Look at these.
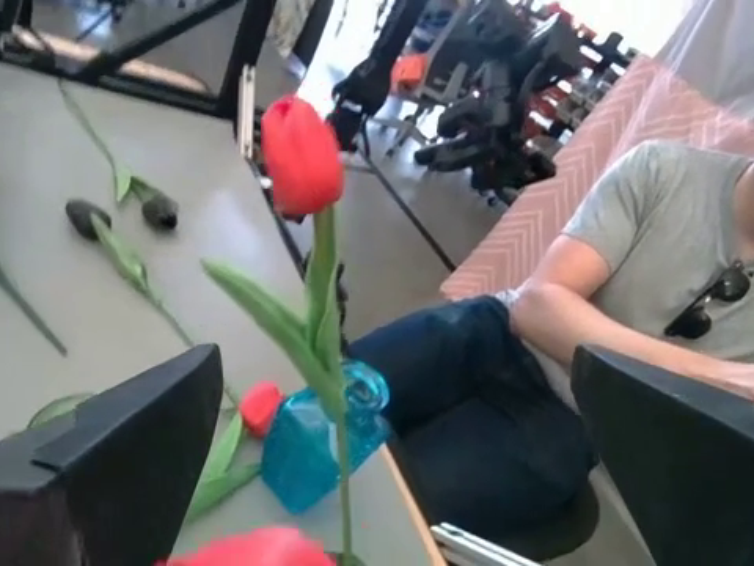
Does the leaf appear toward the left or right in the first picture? Left
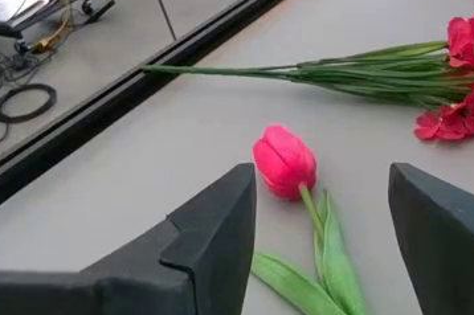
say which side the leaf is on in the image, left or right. Right
